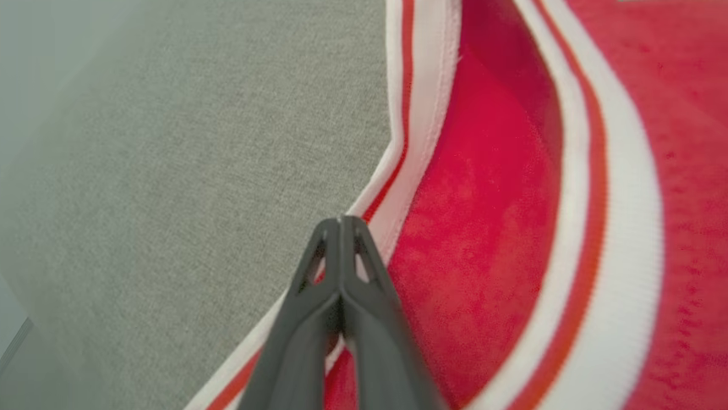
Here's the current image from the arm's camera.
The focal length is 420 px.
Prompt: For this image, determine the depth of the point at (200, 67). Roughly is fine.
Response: About 10 in.

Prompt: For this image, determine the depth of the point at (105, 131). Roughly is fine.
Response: About 11 in.

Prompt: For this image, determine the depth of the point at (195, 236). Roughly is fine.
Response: About 7 in.

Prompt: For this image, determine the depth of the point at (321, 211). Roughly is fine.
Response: About 6 in.

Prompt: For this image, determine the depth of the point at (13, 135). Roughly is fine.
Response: About 22 in.

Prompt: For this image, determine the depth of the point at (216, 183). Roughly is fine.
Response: About 8 in.

